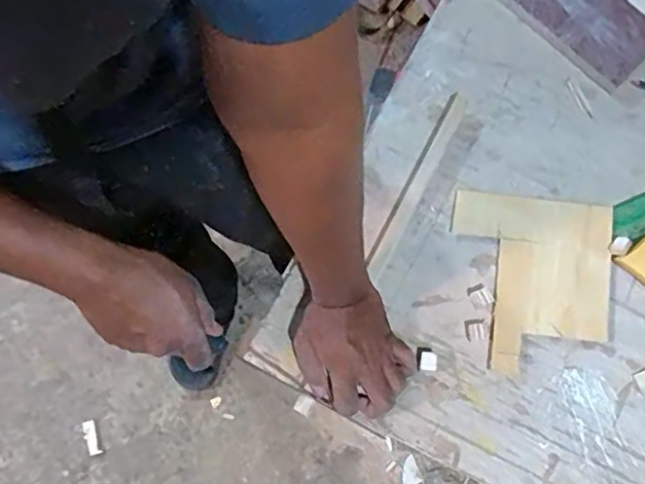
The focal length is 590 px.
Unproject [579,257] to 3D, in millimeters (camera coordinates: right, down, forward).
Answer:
(286, 18, 627)

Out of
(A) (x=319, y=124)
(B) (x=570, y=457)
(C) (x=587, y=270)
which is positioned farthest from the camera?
(C) (x=587, y=270)

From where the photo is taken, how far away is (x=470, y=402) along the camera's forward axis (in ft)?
1.937

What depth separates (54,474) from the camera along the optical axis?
1254 mm

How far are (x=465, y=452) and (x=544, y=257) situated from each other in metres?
0.230

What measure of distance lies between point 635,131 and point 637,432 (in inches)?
13.63

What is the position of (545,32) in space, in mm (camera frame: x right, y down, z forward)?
(271, -249, 718)

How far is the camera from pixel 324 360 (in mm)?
564

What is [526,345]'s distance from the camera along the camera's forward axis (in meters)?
0.602

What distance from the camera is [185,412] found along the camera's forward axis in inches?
51.15

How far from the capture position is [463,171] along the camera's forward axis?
67.3cm

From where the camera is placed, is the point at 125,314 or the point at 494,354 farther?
the point at 494,354

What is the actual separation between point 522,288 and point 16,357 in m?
1.170

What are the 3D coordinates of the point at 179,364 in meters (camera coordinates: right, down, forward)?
(-0.313, 0.280, 1.335)

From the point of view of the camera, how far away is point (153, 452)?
1269 millimetres

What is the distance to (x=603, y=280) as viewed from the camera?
61.7 cm

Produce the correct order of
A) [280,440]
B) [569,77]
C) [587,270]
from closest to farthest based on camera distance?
[587,270] < [569,77] < [280,440]

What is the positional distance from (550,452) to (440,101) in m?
0.416

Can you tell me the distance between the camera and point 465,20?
0.740m

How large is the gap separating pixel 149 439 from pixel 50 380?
252mm

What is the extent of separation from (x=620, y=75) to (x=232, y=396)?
98.9 centimetres

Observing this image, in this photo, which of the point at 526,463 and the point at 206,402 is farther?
the point at 206,402
